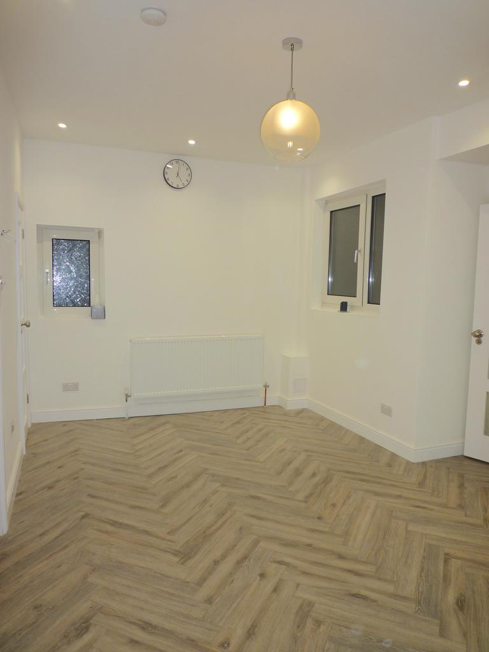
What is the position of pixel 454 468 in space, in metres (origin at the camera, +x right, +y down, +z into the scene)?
(1.78, 1.21, 3.81)

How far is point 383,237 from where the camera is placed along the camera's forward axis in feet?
14.3

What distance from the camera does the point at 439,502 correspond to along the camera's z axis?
3232 mm

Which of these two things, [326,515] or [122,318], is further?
[122,318]

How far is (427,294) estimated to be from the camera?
3.81 meters

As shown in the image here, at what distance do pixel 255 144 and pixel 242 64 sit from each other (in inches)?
63.9

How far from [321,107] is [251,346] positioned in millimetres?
2699

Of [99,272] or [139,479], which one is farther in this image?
[99,272]

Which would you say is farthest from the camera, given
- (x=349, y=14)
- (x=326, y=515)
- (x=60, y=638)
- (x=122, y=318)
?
(x=122, y=318)

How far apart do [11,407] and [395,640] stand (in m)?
2.74

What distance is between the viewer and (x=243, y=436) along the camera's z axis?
14.6 ft

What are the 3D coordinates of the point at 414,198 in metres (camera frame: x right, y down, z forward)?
(1.46, -1.09, 3.88)

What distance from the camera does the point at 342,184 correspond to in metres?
4.79

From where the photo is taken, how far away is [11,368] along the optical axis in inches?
128

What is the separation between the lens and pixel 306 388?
18.2 feet

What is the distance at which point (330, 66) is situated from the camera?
2840 millimetres

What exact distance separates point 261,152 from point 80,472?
3521 millimetres

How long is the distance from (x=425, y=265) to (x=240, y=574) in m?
2.76

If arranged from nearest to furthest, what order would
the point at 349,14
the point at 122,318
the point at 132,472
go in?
the point at 349,14 < the point at 132,472 < the point at 122,318

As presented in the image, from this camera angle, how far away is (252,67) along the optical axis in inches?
113

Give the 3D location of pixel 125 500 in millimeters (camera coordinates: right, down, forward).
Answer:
(-828, 1212, 3119)

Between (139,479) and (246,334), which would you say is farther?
(246,334)

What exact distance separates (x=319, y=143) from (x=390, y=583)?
3.77m
